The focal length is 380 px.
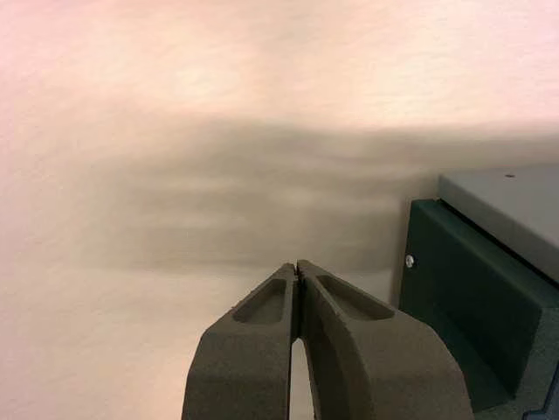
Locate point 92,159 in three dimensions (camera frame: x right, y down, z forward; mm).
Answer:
(-75, -20, 150)

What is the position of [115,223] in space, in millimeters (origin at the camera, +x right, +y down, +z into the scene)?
(-71, 6, 162)

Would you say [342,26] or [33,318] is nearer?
[342,26]

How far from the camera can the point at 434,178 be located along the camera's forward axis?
0.17 m

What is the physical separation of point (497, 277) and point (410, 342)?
0.185 feet

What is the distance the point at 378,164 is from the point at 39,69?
5.43 inches

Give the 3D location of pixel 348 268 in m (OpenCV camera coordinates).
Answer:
(0.033, 0.028, 0.185)

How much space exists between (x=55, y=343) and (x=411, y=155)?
7.50 inches

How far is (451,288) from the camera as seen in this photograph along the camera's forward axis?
0.454 ft

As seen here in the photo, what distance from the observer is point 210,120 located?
150 mm

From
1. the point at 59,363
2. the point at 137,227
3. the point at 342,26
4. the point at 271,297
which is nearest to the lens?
the point at 271,297

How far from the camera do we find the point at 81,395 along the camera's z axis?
0.20 m

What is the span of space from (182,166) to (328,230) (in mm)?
72

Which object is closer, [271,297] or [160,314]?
[271,297]

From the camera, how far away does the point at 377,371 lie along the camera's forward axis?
70mm

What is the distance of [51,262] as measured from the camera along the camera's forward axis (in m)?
0.17

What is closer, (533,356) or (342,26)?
(533,356)

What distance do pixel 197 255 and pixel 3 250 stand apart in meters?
0.08

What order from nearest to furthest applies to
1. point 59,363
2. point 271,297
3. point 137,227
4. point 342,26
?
point 271,297
point 342,26
point 137,227
point 59,363

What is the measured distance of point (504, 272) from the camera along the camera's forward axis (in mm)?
115

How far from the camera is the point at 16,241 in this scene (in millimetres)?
159

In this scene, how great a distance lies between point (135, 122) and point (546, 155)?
0.594ft

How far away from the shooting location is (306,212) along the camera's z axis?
0.17 metres
